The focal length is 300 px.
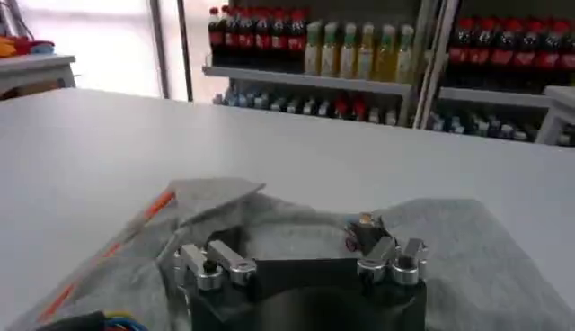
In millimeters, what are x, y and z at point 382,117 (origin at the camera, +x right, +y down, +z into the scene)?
(401, -236, 1303)

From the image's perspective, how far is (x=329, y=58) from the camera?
1194 mm

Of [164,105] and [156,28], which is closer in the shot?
[164,105]

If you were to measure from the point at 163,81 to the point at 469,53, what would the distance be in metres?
1.881

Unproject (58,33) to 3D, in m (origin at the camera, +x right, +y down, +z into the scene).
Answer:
(-1.752, -1.036, 2.222)

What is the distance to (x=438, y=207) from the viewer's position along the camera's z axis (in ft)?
0.951

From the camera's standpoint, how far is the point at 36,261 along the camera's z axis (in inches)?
8.35

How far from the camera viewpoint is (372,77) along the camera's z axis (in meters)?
1.188

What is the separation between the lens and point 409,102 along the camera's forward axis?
115.9cm

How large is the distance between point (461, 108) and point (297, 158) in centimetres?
122.1

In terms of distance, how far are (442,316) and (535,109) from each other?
1408 millimetres

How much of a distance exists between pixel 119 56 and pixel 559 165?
2.542m

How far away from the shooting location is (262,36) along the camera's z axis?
1.227m

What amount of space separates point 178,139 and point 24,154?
0.589ft

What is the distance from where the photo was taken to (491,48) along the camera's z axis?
105.5 cm

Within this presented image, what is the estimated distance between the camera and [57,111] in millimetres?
515

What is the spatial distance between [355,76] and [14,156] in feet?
3.598

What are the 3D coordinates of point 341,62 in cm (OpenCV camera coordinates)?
(20.4, -43.4, 118.8)

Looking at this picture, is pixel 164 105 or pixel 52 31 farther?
pixel 52 31

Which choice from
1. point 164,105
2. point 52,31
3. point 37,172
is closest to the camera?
point 37,172

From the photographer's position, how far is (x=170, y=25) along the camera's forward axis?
193.9cm

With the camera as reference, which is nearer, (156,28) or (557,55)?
(557,55)

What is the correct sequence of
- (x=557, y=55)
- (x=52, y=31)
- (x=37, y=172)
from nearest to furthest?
(x=37, y=172), (x=557, y=55), (x=52, y=31)
